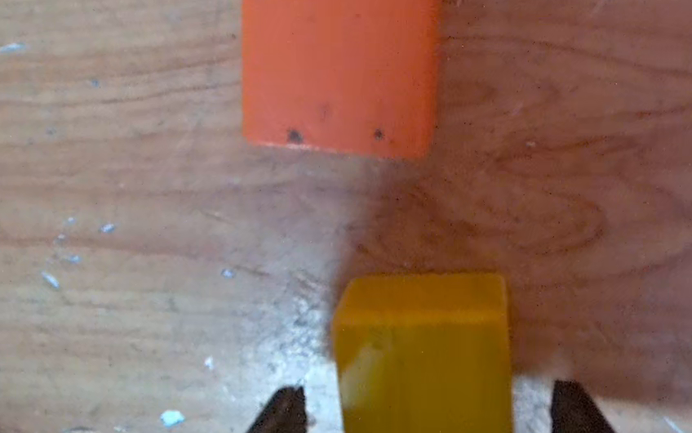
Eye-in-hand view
depth diff point (294, 360) - point (485, 422) (inches): 1.2
distance camera to point (253, 286) (inches): 4.6
nearest pick (point (627, 171), point (161, 177)): point (627, 171)
lens-to-point (37, 312) distance (inches): 5.2
